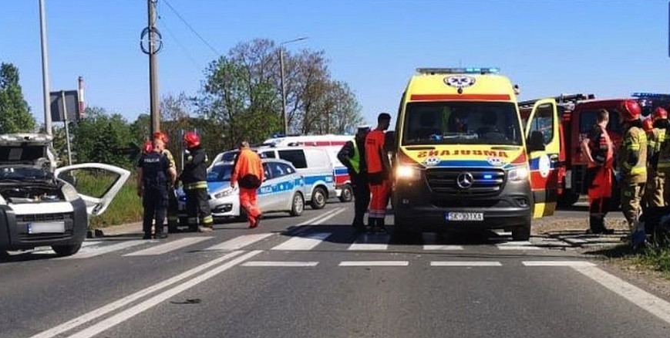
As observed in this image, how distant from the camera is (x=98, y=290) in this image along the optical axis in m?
9.26

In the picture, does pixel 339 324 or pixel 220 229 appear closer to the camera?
pixel 339 324

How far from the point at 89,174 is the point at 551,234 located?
14786mm

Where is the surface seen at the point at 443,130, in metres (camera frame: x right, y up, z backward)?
(1.72, 0.61, -13.47)

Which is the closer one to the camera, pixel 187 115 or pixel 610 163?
pixel 610 163

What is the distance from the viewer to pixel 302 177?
23072 mm

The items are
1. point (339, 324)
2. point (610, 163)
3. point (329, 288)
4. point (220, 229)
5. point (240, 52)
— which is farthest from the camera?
point (240, 52)

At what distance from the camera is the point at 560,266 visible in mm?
10379

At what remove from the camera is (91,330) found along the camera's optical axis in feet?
23.3

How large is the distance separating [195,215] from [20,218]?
4991 mm

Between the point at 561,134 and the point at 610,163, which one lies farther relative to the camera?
the point at 561,134

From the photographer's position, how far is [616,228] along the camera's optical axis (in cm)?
1458

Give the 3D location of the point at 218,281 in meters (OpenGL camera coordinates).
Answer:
(-1.31, -1.26, -9.64)

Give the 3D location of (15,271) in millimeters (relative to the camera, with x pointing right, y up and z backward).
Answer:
(-4159, -1330, -11263)

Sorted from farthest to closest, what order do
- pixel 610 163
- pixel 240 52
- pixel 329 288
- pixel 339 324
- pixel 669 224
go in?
pixel 240 52 > pixel 610 163 > pixel 669 224 > pixel 329 288 > pixel 339 324

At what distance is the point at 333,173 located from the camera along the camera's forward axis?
2711cm

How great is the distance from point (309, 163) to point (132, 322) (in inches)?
754

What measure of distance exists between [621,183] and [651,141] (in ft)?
2.67

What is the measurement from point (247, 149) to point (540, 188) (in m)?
6.20

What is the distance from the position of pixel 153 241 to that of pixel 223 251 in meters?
2.68

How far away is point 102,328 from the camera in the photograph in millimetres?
7177

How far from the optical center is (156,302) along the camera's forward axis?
8.32 meters

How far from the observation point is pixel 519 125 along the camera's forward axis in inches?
526
